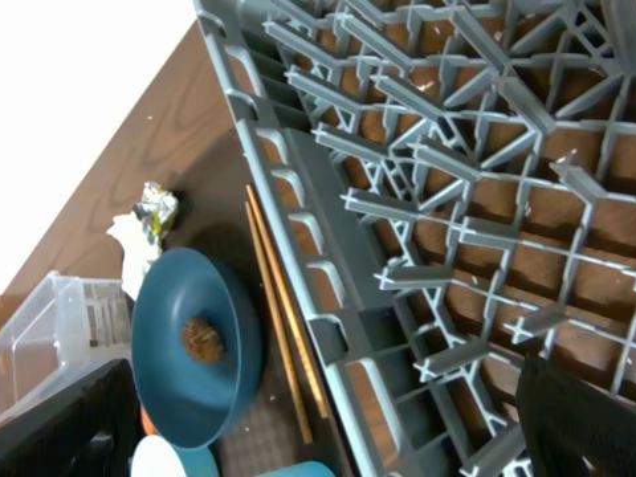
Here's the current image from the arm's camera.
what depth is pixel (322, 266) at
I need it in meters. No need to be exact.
0.29 meters from the camera.
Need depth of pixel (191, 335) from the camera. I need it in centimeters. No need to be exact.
47 centimeters from the camera.
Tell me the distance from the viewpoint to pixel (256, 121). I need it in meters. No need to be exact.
It's 0.33 meters away.
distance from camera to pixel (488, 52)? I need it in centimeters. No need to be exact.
Close to 26 centimeters.
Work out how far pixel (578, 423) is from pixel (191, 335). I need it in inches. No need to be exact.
17 inches or so.
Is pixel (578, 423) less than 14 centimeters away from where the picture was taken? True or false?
True
